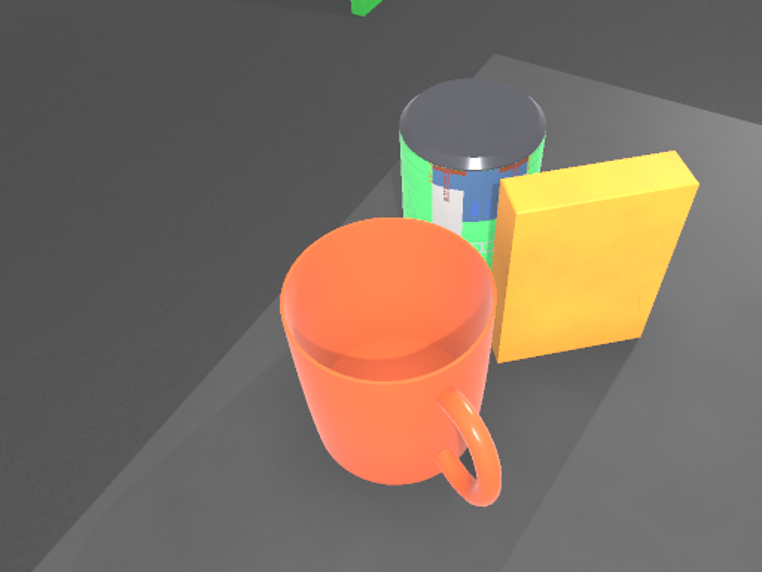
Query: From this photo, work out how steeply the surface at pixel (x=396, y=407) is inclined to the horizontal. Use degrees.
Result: 89
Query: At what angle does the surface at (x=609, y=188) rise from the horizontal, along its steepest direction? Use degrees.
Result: 1
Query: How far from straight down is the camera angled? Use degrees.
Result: 40
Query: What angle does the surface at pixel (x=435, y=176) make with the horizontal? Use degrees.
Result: 90
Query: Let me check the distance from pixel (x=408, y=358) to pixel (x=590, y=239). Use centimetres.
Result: 11.9
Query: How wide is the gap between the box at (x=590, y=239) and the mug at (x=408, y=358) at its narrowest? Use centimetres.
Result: 1.6
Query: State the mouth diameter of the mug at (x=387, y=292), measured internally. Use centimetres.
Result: 8.9
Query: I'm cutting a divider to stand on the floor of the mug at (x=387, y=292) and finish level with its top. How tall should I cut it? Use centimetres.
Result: 8.9
